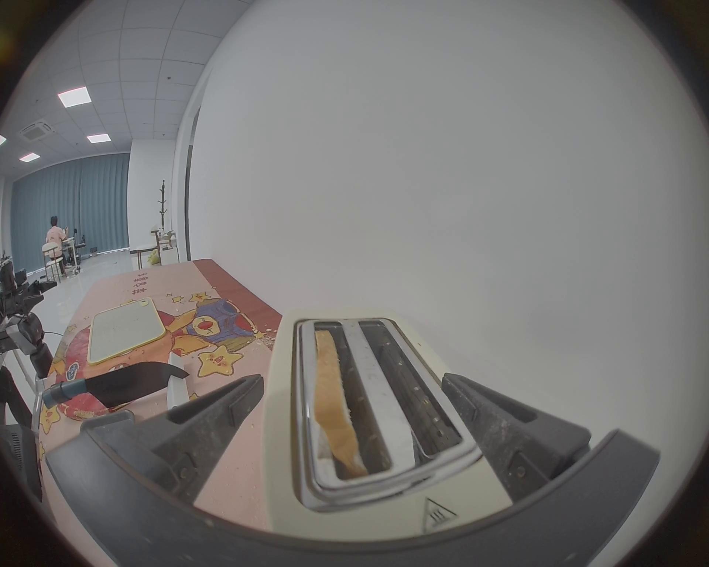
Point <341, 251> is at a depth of 30.6 centimetres.
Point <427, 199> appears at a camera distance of 21.1 centimetres.
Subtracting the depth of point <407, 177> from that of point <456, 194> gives -3.0 centimetres.
